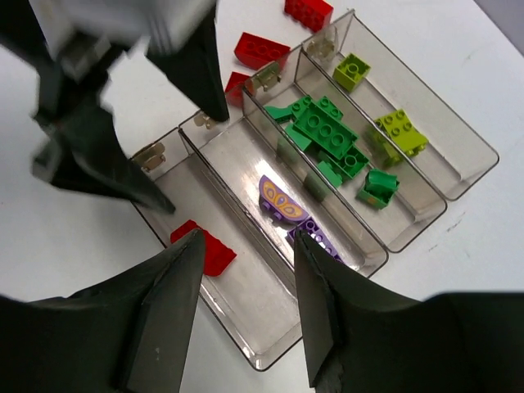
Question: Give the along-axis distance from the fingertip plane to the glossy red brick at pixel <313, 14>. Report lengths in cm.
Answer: 36.0 cm

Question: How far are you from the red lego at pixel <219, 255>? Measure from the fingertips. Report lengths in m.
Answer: 0.182 m

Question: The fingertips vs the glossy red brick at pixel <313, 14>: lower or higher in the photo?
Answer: lower

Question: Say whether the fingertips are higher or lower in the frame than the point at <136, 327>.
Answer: higher

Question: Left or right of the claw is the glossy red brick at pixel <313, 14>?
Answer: right

